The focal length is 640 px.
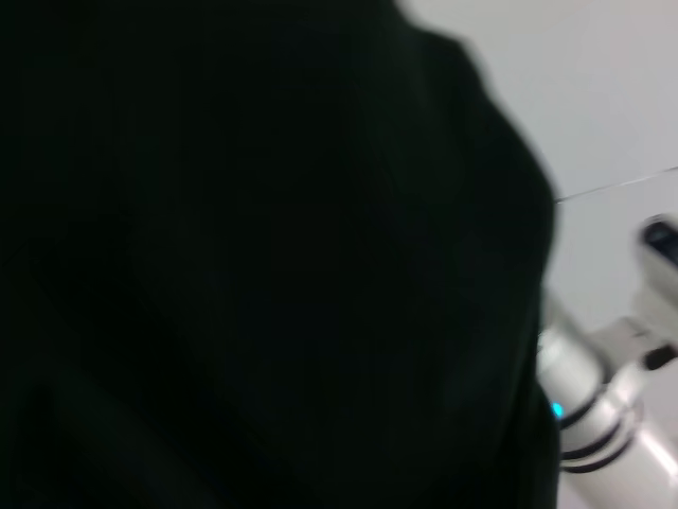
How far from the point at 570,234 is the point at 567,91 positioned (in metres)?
0.141

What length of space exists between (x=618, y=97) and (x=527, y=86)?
0.281 ft

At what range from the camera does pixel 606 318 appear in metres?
0.642

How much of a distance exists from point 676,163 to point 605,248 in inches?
4.01

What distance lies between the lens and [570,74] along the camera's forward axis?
642mm

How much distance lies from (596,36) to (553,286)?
248 mm

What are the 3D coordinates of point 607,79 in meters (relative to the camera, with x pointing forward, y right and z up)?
(0.633, 0.268, 0.174)

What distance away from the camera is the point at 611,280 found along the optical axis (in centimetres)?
63.9

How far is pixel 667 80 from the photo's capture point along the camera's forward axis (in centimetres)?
62.0

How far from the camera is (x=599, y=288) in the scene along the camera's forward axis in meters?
0.642

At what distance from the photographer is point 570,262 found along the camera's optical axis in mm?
648

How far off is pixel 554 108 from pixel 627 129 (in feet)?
0.233

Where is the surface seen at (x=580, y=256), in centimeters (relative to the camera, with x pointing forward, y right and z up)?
(64.5, 24.6, 0.1)

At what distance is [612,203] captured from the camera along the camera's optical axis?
2.087 feet

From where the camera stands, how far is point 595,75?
636 millimetres

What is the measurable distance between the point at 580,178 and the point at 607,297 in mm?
120

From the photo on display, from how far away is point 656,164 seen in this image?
24.63 inches

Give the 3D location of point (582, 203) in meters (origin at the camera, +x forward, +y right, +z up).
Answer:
(0.643, 0.247, 0.054)
